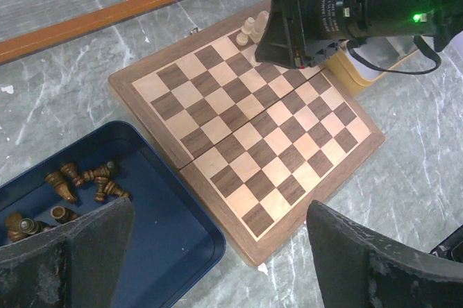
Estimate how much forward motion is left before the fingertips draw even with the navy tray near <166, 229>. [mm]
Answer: 82 mm
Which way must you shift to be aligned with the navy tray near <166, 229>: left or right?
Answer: Left
